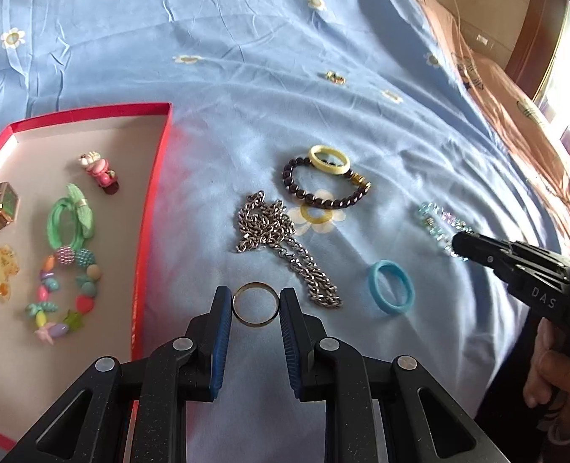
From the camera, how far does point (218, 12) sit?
0.331 meters

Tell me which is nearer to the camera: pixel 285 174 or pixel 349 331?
pixel 349 331

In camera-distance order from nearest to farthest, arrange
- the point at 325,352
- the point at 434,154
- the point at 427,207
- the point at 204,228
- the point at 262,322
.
the point at 325,352 → the point at 262,322 → the point at 204,228 → the point at 427,207 → the point at 434,154

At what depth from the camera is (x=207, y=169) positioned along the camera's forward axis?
19.7 centimetres

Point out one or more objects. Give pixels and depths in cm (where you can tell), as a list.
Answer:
- blue ring [391, 287]
- dark bead bracelet [321, 188]
- pink charm [100, 172]: 15.9 cm
- green hair tie [69, 215]
- red box [157, 188]
- cream ring [329, 159]

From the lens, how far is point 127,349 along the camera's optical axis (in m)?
0.108

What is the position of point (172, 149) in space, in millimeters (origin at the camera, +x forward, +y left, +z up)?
(204, 97, 72)

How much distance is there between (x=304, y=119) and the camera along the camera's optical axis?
0.839 ft

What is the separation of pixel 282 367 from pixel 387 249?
113 mm

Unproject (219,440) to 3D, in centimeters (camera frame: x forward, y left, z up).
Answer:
(9.3, 2.8, -10.2)

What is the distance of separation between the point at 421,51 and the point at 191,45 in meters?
0.533

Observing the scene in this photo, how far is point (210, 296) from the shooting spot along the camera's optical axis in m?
0.138

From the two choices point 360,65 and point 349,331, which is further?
point 360,65

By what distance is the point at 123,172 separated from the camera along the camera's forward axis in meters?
0.177

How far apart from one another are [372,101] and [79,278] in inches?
14.51

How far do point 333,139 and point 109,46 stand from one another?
1.239ft

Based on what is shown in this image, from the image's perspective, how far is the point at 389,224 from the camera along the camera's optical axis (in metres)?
0.198

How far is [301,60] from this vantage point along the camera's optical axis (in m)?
0.372
